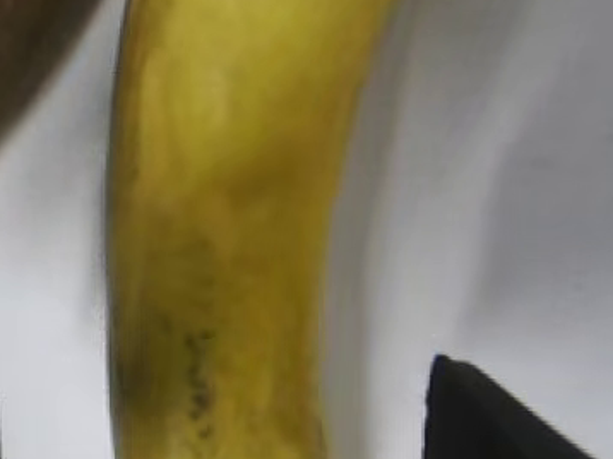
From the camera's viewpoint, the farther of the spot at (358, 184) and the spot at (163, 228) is the spot at (358, 184).
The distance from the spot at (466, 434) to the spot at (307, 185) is 3.7cm.
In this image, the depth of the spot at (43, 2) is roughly 11.1cm.
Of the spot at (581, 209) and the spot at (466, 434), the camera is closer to the spot at (466, 434).
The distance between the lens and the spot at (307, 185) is 11.3cm.
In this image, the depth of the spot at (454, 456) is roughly 10.8cm.
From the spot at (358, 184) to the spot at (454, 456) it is 5.5cm.
